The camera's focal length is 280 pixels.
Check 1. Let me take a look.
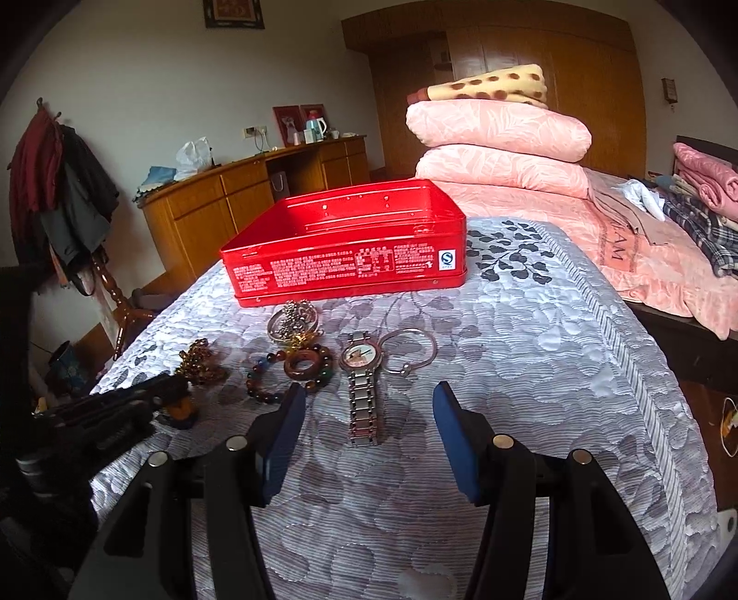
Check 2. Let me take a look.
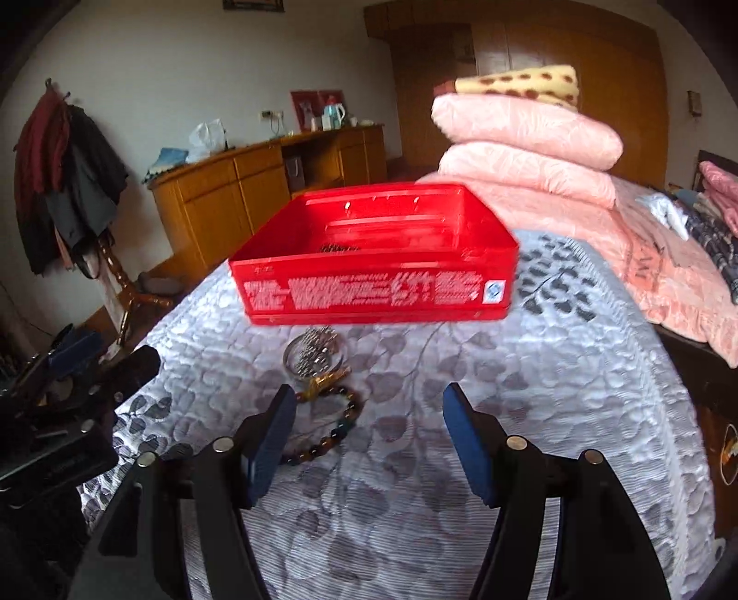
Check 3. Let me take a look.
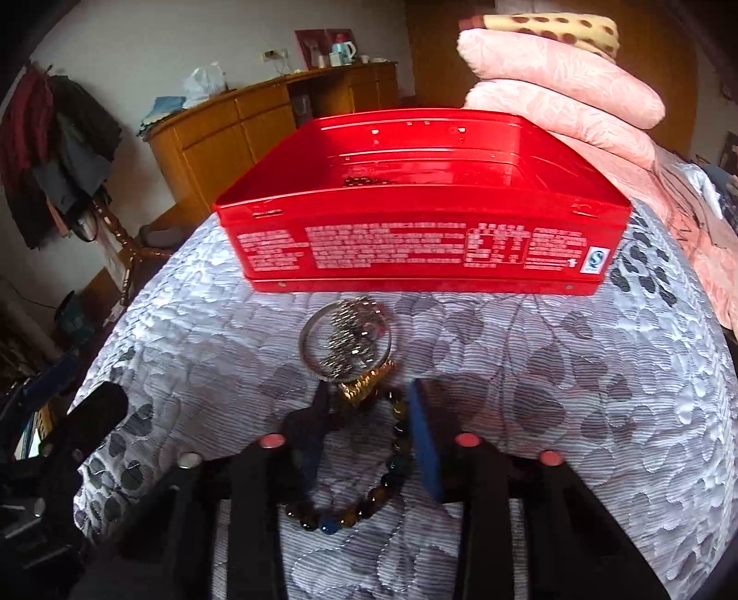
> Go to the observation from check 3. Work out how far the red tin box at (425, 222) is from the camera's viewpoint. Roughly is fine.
5 in
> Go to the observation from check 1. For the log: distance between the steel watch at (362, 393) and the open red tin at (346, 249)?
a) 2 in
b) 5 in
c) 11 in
b) 5 in
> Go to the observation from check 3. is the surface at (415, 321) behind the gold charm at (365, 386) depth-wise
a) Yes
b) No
a) Yes
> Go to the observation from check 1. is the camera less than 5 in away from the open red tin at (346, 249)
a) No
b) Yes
a) No
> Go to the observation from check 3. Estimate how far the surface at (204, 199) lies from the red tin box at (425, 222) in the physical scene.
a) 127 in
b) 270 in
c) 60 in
c) 60 in
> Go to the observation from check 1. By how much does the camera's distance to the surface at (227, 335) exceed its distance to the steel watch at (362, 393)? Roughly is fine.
3 in
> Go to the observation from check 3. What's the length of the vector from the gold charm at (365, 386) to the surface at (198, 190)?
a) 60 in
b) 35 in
a) 60 in
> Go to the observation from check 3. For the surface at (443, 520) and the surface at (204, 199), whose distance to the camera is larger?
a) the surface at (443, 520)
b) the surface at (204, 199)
b) the surface at (204, 199)
